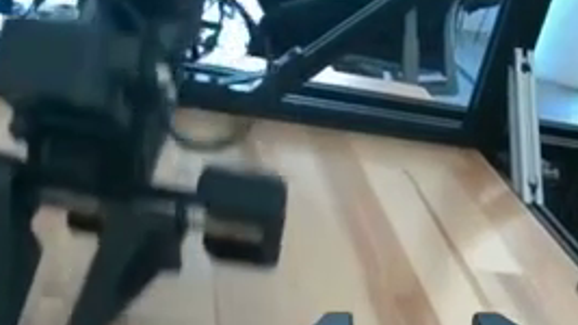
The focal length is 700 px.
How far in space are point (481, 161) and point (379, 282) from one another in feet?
0.900

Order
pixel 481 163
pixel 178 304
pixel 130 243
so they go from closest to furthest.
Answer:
pixel 130 243, pixel 178 304, pixel 481 163

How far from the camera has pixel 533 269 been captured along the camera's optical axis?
0.483m

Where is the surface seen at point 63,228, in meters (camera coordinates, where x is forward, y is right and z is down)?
(0.417, -0.129, 0.039)

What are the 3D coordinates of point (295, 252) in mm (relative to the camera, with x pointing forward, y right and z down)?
(444, 5, 57)

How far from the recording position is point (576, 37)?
3.346 metres

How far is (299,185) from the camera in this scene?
20.89 inches

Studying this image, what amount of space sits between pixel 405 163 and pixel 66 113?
383 millimetres

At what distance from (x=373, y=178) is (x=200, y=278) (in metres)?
0.217

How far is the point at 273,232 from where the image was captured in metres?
0.306

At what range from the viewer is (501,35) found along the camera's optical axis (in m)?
0.646

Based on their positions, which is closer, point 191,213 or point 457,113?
point 191,213

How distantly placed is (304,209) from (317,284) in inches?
3.70

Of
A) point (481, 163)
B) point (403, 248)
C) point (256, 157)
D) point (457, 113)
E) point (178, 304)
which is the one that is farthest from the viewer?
point (457, 113)

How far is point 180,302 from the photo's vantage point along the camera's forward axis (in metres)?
0.374

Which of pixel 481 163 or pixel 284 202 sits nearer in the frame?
pixel 284 202

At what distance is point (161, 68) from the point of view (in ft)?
0.987

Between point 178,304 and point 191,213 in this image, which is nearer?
point 191,213

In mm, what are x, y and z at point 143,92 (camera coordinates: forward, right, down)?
(291, -57, -28)

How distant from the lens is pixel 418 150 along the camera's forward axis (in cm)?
65.1

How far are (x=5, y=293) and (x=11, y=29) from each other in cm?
10.3

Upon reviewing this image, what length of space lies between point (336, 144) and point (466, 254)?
0.183m

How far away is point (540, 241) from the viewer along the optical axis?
1.729 feet
